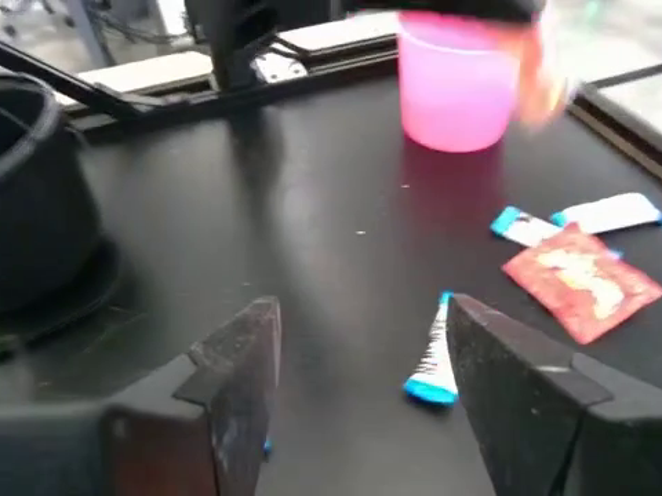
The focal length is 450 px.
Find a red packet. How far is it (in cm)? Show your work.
Position in the image: (592, 290)
Edges: (543, 241), (625, 319)
Apparent size = √((625 − 543)² + (319 − 241)²) = 113 px
Physical size ≈ 8.2 cm
Distance = focal length × physical size / apparent size = 450 × 8.2 / 113 = 32.7 cm
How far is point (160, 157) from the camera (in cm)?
50.8
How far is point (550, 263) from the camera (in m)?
0.36
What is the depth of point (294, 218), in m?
0.43
